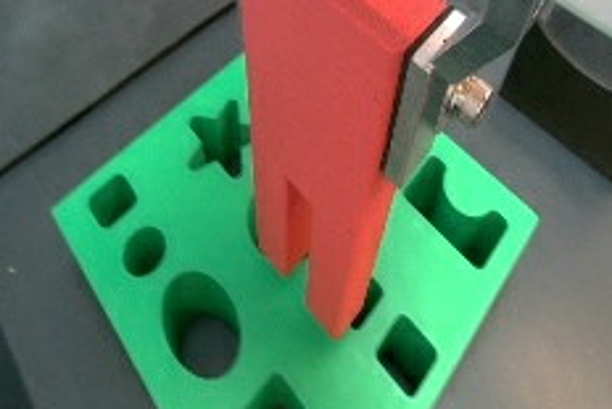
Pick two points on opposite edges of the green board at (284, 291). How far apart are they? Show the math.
Physical span ≈ 24.5 cm
Edge pixels: (92, 177), (444, 386)
Apparent span = sqrt((444 - 92)^2 + (386 - 177)^2) = 409 px
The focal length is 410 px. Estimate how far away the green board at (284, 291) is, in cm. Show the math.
Distance = focal length * physical span / apparent span = 410 * 24.5 / 409 = 24.6 cm
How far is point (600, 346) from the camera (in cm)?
28.5
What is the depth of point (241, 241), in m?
0.263
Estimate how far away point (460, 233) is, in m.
0.287
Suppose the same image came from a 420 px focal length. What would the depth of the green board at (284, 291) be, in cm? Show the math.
Distance = focal length * physical span / apparent span = 420 * 24.5 / 409 = 25.2 cm
